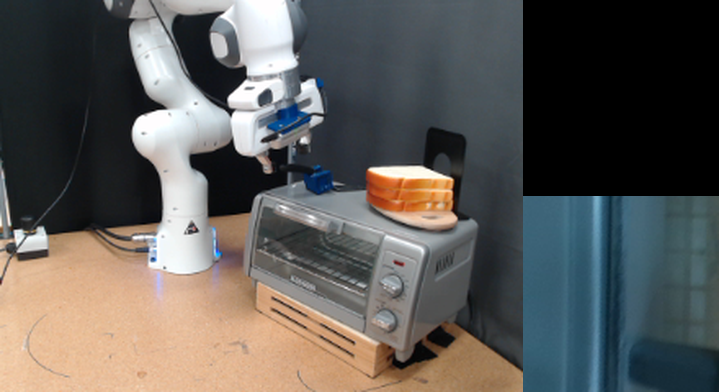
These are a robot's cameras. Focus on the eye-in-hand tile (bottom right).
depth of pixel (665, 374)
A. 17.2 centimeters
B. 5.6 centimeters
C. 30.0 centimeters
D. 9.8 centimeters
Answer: A
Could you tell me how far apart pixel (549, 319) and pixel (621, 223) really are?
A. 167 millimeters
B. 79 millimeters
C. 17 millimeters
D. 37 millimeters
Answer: D
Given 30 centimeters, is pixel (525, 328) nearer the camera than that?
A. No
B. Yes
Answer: B
